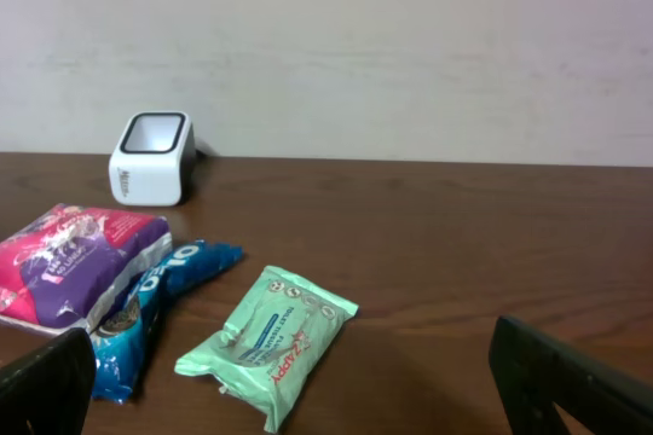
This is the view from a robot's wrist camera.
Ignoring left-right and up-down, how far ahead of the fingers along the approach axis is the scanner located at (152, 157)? 0.380 meters
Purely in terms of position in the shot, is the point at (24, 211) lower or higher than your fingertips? Higher
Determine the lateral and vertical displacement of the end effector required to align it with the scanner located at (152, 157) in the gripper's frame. Left 0.159 meters, then down 0.059 meters
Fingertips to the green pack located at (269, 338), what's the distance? 0.183 meters
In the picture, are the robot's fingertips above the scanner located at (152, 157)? No
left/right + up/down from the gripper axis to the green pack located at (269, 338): Left 0.011 meters, then down 0.118 meters
